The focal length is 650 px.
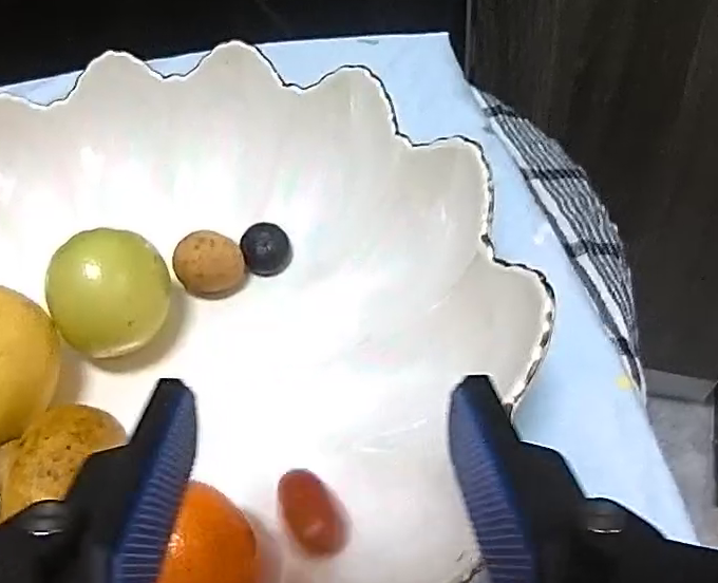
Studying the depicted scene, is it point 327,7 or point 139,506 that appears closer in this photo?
point 139,506

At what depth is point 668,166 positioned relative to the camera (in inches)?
18.32

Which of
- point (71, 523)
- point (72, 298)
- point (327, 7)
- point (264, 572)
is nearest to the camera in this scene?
point (71, 523)

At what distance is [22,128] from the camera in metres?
0.26

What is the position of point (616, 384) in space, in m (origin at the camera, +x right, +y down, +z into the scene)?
(0.093, 0.035, 0.221)

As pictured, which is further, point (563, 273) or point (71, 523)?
point (563, 273)

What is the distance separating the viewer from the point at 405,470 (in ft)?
0.62

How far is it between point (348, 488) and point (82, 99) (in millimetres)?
204

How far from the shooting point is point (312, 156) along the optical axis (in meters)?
0.26

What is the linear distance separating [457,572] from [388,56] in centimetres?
29.3

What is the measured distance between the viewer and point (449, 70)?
0.34 m

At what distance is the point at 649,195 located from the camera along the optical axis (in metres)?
0.49

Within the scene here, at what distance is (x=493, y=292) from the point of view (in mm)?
188

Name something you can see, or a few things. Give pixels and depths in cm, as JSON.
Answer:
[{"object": "white scalloped bowl", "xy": [418, 192], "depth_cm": 22.2}, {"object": "green round fruit", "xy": [107, 289], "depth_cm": 21.1}, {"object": "yellow-brown pear", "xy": [59, 456], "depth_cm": 16.4}, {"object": "small brown fruit", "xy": [209, 263], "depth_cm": 24.3}, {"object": "checked cloth", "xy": [577, 213], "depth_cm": 28.5}, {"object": "blueberry", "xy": [265, 247], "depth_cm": 25.6}]

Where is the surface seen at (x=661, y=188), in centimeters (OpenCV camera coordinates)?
(24.7, -7.8, 48.4)

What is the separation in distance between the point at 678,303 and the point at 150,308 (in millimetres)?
527

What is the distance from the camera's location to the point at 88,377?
0.23 metres

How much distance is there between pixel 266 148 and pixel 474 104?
0.12m
